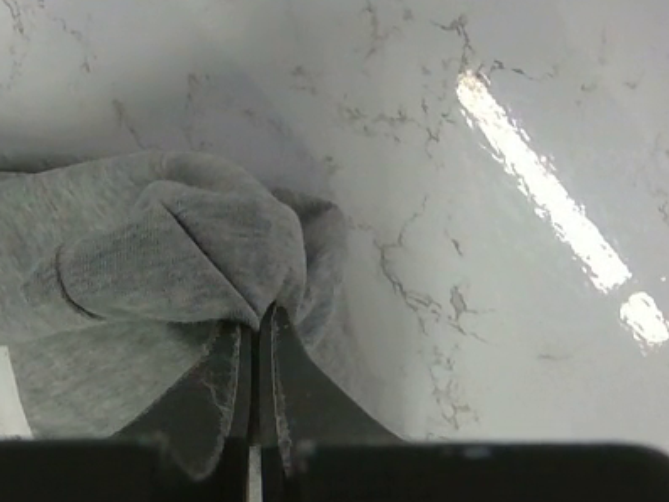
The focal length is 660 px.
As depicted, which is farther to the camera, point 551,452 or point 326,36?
point 326,36

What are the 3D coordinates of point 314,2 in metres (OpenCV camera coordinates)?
(-0.007, -0.085, 0.222)

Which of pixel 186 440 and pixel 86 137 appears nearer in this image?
pixel 186 440

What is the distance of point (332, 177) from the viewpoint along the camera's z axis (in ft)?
0.792

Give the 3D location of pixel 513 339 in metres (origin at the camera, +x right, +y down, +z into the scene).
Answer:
(0.066, 0.033, 0.254)

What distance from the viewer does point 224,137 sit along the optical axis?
0.790 ft

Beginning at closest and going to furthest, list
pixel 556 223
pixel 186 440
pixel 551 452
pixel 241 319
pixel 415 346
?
pixel 551 452 < pixel 186 440 < pixel 241 319 < pixel 556 223 < pixel 415 346

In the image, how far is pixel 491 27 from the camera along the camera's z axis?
21.9cm

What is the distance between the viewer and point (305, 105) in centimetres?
23.4

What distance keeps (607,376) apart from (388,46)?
0.476ft

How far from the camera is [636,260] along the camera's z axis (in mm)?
239

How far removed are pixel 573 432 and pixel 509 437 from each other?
24mm

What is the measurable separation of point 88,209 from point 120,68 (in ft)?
0.187

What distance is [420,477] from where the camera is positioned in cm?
3.4

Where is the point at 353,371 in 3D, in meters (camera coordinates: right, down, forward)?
(0.007, 0.047, 0.263)

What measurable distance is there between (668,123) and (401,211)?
9.0cm

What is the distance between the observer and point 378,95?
0.754ft

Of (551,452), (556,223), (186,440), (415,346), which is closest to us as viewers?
(551,452)

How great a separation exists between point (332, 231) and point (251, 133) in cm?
4.6

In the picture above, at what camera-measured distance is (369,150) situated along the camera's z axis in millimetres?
237

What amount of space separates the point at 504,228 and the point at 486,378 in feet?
0.198

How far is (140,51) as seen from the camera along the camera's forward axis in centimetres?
23.4

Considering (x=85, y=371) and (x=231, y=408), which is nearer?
(x=231, y=408)
